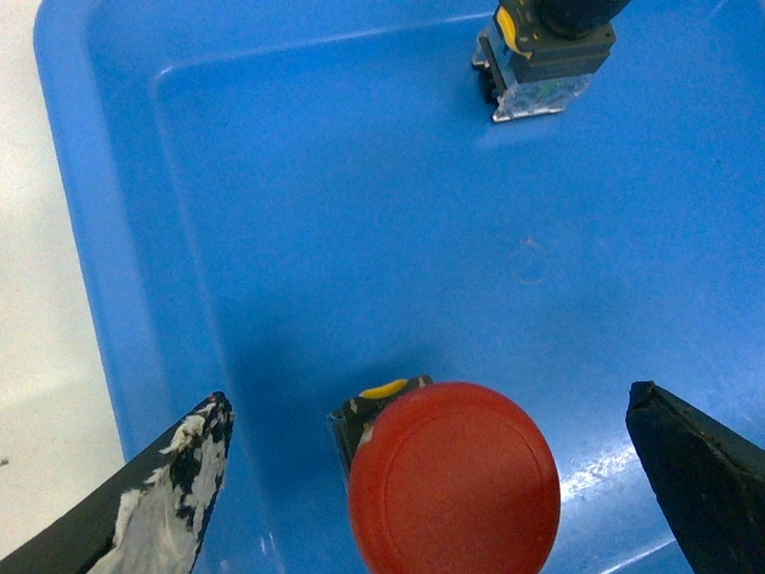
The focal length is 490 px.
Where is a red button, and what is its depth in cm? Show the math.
Location: (454, 480)
Opposite edges: (348, 474), (557, 474)
Span in pixels = 557 - 348 = 209 px
Real span ≈ 3.8 cm
Depth = focal length × real span / span in pixels = 490 × 3.8 / 209 = 8.9 cm
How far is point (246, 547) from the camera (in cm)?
13.4
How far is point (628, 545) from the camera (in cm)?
16.1
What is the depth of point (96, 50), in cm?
14.4
